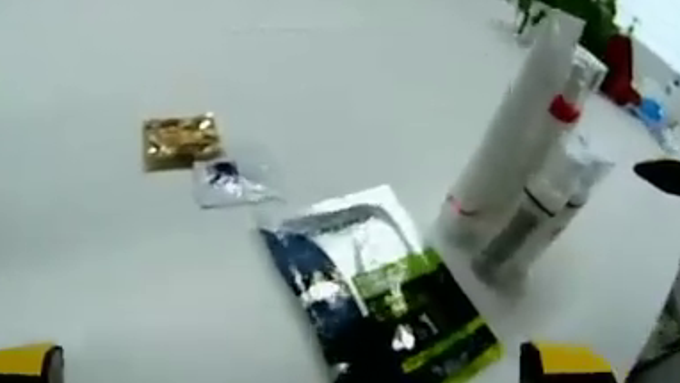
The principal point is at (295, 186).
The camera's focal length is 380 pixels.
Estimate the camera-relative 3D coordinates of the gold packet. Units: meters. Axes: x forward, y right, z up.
(0.304, -0.093, 0.028)
